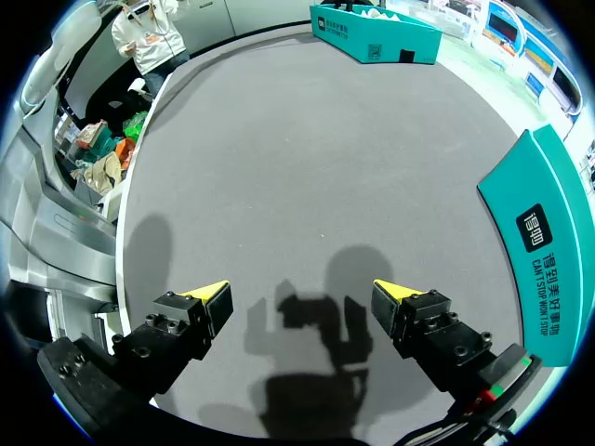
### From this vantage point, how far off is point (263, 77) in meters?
0.390 m

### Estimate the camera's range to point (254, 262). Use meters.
0.220 m

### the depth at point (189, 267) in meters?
0.226 m

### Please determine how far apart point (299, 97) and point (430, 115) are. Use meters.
0.259 m

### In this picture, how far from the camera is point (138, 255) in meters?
0.243 m

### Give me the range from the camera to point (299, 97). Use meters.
0.333 m

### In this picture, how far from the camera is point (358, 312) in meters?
0.184 m

